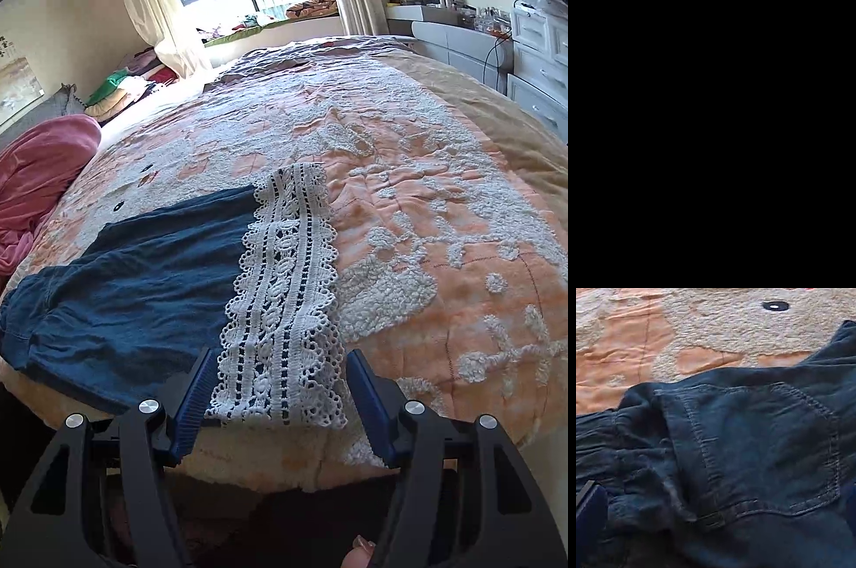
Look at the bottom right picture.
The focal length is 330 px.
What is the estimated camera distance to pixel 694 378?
0.788 feet

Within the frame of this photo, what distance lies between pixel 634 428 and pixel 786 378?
11.8cm

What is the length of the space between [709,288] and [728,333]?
0.104 m

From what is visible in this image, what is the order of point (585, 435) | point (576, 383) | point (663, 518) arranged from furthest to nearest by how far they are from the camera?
point (576, 383), point (585, 435), point (663, 518)

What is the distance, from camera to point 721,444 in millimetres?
177

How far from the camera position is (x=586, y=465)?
0.517 ft

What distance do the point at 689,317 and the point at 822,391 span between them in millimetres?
194

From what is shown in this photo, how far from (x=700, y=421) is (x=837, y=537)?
10.0 cm

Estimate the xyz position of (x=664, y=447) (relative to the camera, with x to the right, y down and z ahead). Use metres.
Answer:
(-0.027, 0.010, 0.171)

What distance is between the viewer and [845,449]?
198 mm

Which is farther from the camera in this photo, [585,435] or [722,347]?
[722,347]

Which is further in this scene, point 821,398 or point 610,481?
point 821,398

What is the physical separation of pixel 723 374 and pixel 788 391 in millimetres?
50

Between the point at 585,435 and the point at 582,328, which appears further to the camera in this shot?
the point at 582,328

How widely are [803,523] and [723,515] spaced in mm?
46

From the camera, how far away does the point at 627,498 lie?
0.481ft

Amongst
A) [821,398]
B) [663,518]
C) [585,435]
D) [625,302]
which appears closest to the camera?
[663,518]

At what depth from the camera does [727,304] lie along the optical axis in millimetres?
364

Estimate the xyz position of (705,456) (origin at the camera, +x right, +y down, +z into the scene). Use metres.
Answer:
(-0.005, 0.015, 0.167)

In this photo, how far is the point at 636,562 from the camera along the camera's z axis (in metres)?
0.143

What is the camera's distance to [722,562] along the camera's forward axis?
13.7 centimetres

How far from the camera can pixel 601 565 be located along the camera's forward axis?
0.149 metres

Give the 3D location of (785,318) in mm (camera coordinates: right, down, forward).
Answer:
(75, -118, 335)
